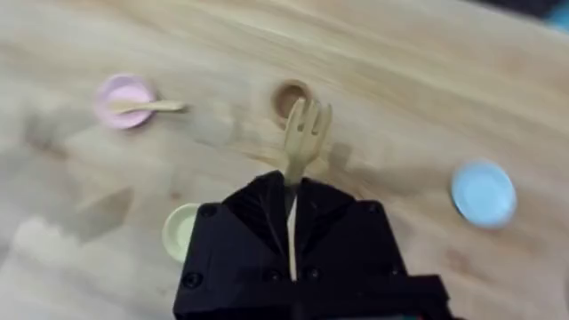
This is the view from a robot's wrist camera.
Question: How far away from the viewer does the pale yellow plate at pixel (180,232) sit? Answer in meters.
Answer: 0.441

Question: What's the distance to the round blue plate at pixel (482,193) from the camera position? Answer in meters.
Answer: 0.433

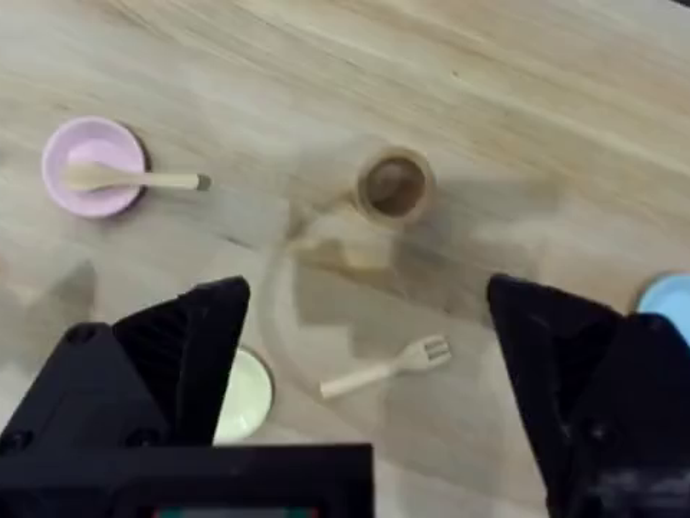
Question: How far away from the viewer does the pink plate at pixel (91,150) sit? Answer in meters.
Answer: 0.426

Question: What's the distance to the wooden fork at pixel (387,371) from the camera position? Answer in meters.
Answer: 0.438

